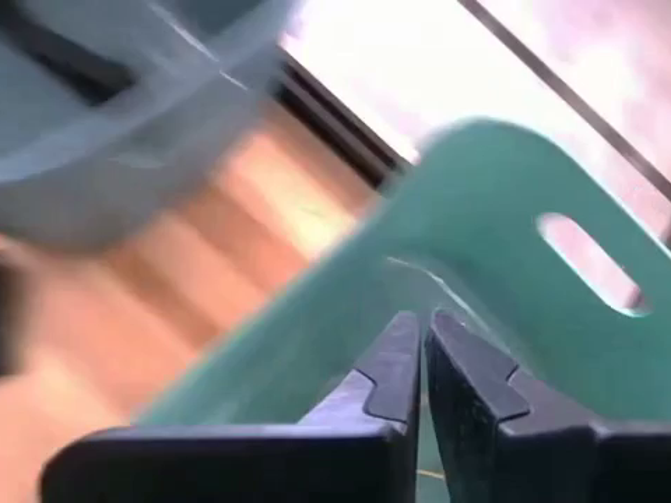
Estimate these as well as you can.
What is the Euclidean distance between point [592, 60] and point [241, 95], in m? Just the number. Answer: 1.891
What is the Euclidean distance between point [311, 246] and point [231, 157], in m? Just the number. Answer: 0.070
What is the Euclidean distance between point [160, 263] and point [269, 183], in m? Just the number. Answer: 0.074
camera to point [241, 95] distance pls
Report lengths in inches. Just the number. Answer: 8.4
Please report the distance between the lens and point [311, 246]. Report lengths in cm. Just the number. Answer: 26.5
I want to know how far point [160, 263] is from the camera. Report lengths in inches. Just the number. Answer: 9.7
